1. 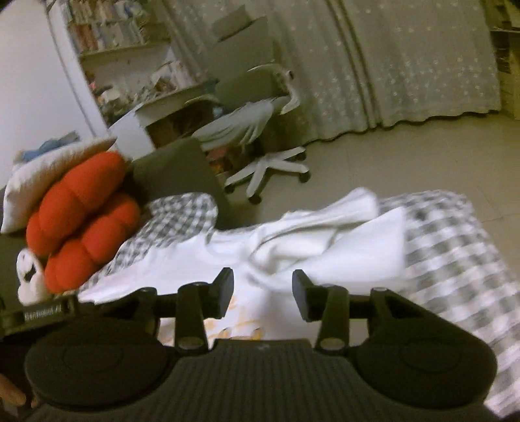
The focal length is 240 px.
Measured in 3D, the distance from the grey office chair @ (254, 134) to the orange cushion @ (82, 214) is 809 millimetres.
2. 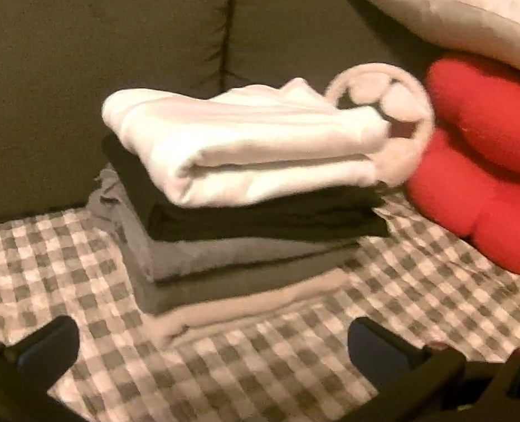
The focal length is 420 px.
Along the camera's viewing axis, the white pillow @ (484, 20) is 410 millimetres out.
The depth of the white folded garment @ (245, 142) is 250 millimetres.
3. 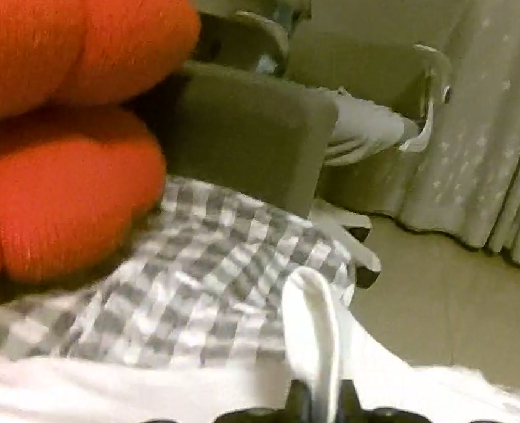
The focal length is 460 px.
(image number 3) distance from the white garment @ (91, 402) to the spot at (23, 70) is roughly 185 millimetres
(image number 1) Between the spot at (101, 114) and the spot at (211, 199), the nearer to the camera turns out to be the spot at (211, 199).
